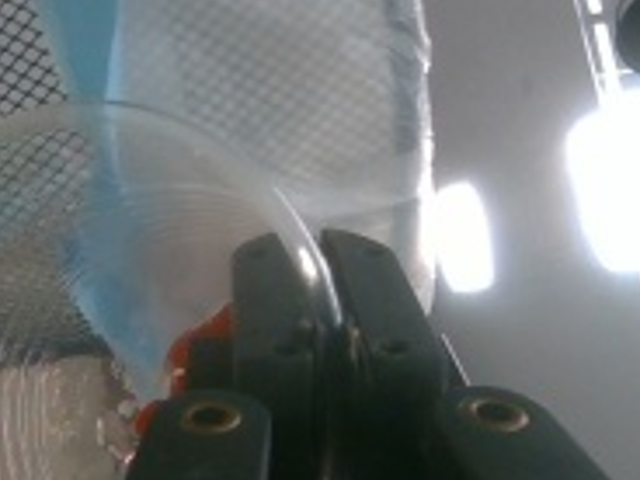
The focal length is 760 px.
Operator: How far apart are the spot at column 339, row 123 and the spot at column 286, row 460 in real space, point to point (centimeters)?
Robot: 10.2 centimeters
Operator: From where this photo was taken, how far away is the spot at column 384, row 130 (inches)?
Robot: 6.8 inches
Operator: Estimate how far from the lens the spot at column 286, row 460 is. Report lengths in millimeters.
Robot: 80 millimeters
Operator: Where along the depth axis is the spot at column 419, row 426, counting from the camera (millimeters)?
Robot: 78 millimeters
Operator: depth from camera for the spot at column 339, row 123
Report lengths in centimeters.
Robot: 16.9 centimeters
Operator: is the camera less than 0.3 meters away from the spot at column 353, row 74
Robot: yep
